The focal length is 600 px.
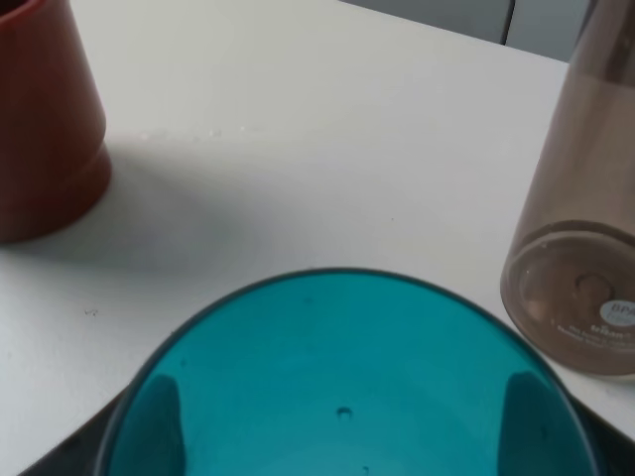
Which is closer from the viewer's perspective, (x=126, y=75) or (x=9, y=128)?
(x=9, y=128)

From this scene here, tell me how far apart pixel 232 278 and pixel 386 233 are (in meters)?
0.063

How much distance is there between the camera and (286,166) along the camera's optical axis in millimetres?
263

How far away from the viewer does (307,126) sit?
0.280 m

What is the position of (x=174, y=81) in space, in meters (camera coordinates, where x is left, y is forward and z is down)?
(0.072, 0.300, -0.078)

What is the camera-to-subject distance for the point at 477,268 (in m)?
0.229

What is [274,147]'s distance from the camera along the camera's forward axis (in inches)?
10.65

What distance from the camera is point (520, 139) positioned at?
276 millimetres

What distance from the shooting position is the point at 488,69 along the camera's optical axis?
30.9 centimetres

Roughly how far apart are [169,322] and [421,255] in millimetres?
97

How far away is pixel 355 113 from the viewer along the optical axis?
0.286 meters

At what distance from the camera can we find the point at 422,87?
0.300 m

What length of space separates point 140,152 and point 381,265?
0.394 feet

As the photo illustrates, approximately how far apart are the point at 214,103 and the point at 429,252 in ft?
0.423

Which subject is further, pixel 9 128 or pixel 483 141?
pixel 483 141

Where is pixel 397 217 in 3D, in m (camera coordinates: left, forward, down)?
(-0.031, 0.245, -0.009)

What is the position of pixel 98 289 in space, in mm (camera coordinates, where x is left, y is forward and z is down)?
(81, 222, 18)

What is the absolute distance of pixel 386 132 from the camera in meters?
0.279

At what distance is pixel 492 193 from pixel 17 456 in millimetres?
197

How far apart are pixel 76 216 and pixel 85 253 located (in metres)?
0.017

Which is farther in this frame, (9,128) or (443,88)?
(443,88)
